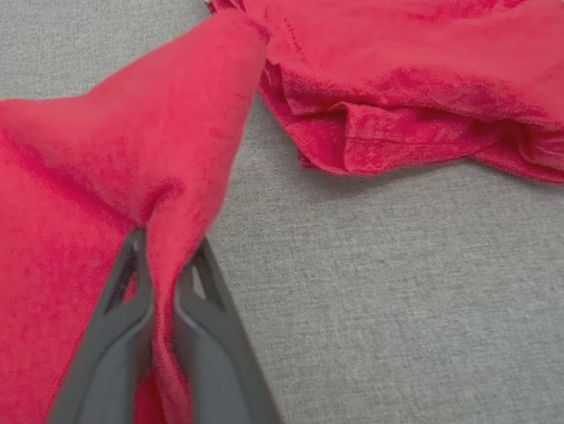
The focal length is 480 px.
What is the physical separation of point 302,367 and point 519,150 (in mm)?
125

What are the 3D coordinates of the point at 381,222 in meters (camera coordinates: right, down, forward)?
(0.037, 0.004, 0.203)

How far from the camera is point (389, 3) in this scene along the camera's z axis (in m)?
0.23

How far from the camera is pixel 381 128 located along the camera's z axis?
0.19 meters

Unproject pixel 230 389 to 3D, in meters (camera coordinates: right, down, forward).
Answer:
(-0.007, 0.024, 0.065)

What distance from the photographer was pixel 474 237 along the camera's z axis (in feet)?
0.67

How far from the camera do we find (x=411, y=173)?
0.714 ft

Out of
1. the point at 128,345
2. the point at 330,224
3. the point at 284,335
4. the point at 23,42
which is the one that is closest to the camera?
the point at 128,345

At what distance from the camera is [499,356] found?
0.604 ft

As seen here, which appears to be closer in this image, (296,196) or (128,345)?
(128,345)

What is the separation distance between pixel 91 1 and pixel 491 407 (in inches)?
11.03

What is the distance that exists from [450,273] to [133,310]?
5.77 inches

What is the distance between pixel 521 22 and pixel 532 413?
6.37 inches

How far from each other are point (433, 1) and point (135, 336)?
0.22 metres

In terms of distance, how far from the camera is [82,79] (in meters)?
0.23

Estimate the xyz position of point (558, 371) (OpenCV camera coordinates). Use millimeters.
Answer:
(90, 53, 185)

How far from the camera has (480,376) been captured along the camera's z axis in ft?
0.59

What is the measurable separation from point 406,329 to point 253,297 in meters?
0.05

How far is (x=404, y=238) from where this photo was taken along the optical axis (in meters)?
0.20

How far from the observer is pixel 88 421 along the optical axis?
0.186 ft

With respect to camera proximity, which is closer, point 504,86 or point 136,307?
point 136,307

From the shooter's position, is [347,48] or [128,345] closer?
[128,345]

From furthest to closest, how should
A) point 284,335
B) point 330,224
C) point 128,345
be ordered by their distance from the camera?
point 330,224, point 284,335, point 128,345
